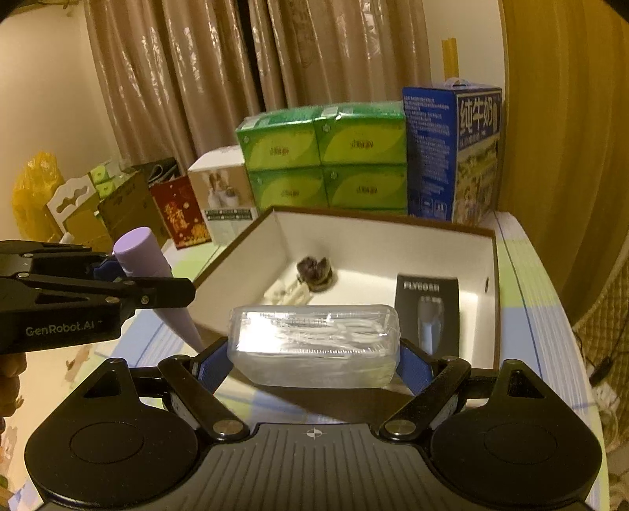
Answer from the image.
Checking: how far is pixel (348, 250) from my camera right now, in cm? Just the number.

44.8

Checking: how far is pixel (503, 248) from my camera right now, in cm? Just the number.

45.7

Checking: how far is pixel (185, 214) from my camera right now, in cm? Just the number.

56.5

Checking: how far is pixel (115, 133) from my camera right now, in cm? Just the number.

138.2

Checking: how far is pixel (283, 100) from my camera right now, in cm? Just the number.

117.5

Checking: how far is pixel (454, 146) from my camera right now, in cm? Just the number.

35.1

